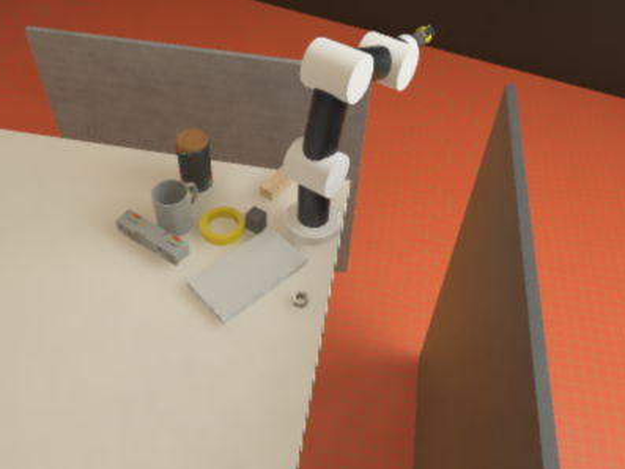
depth of the box at (153, 236)
Report lengths in meters. Leave out the unit. 1.36
Checking: how far is the jar at (194, 159) from my camera right now in meters? Leave out the unit. 1.42
What's the depth to point (235, 148) in meters? Leave out the unit. 1.99
distance camera point (208, 65)
Report lengths in meters. Leave out the unit. 1.76
What is the distance between the camera and point (285, 184) in meters? Leave out the unit. 1.51
How far from the camera would you say point (218, 301) is in meters? Leave out the unit. 1.27
